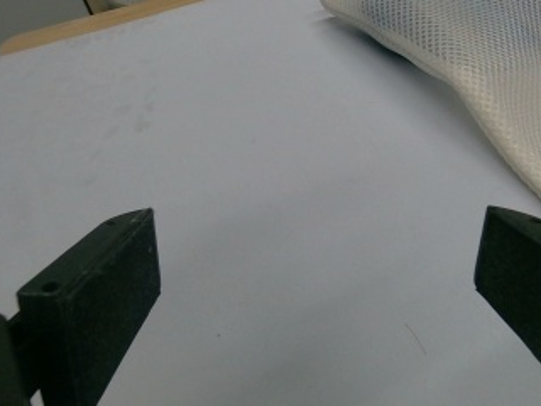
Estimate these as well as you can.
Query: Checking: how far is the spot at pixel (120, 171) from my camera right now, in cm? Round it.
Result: 23 cm
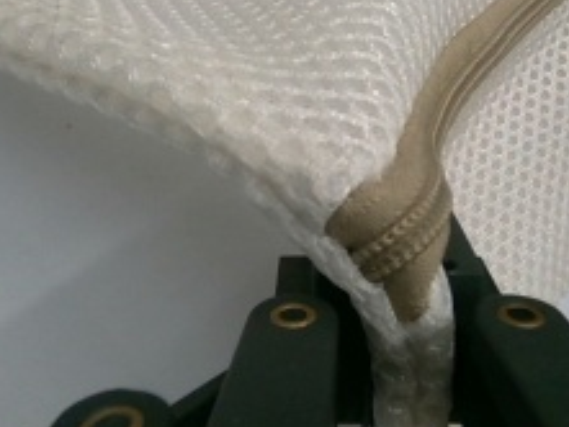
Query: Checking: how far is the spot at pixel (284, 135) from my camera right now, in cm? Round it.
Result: 7 cm
